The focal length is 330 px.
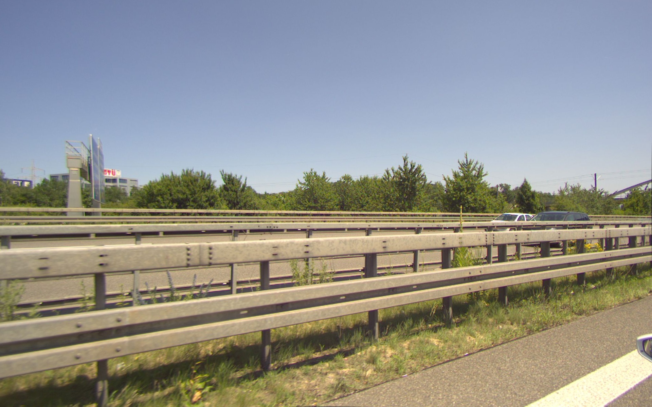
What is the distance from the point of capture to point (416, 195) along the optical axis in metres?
34.6

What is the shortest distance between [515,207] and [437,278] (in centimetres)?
4922

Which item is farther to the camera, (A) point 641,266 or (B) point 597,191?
(B) point 597,191

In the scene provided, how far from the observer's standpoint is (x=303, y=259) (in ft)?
10.8

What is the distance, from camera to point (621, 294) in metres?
6.04

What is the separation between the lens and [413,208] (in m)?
33.6

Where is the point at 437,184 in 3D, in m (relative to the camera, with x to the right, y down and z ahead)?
(13.49, -2.60, 41.53)

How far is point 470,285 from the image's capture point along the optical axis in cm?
426

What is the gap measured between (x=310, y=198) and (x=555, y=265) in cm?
4324

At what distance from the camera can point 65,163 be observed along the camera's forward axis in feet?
73.1

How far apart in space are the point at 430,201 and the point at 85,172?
3101cm

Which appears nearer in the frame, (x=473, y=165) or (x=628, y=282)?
(x=628, y=282)

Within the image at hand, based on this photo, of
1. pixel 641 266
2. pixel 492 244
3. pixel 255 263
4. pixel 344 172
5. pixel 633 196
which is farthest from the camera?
pixel 633 196

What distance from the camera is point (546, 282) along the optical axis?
253 inches

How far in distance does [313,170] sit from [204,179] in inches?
595

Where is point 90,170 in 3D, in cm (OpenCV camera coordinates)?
(-1785, -260, 2506)

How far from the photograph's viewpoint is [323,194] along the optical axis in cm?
4732

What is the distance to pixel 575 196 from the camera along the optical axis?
52.3 meters

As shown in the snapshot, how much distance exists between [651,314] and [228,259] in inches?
240

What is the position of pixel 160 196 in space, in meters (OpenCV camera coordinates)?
(-18.65, -0.97, 37.04)

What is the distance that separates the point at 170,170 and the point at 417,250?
4253 centimetres

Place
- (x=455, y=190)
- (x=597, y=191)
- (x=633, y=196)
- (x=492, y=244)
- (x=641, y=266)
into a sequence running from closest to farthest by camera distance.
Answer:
(x=492, y=244)
(x=641, y=266)
(x=455, y=190)
(x=597, y=191)
(x=633, y=196)

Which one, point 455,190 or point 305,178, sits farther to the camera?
point 305,178
